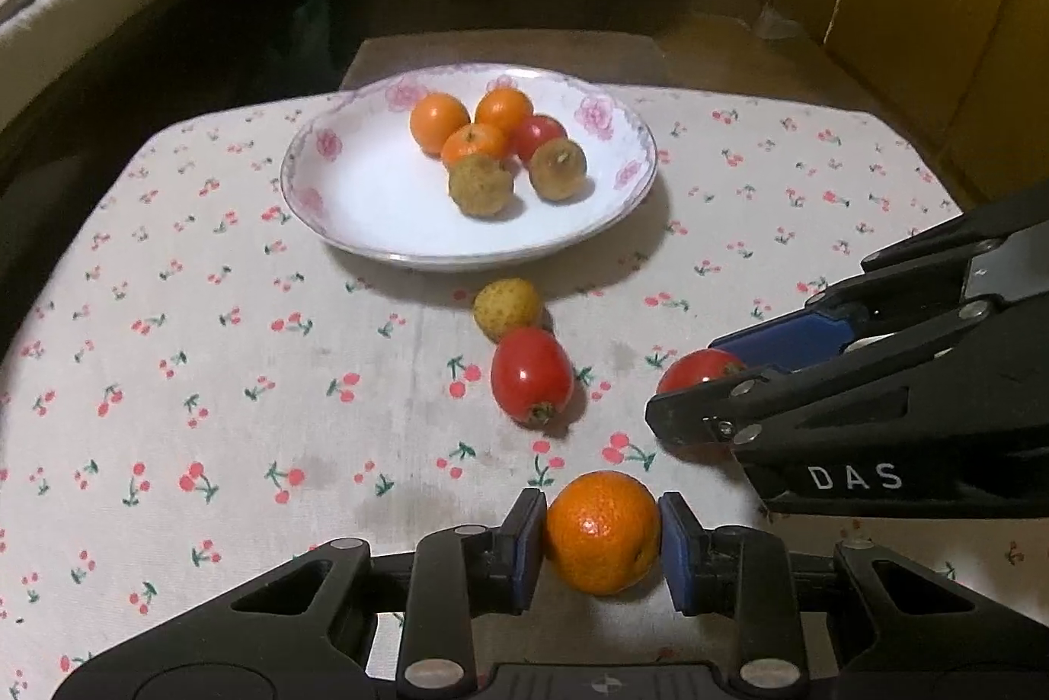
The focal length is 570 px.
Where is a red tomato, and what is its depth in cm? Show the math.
Pixel: (532, 371)
Endpoints: (503, 337), (556, 414)
Apparent size = √((556 − 503)² + (414 − 337)²) = 93 px
True size ≈ 3.2 cm
Depth = focal length × true size / apparent size = 570 × 3.2 / 93 = 19.6 cm
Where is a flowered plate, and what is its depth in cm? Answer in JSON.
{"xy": [359, 182], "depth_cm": 26.1}
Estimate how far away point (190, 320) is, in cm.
20.4
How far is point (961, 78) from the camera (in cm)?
66.9
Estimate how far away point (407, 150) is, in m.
0.283
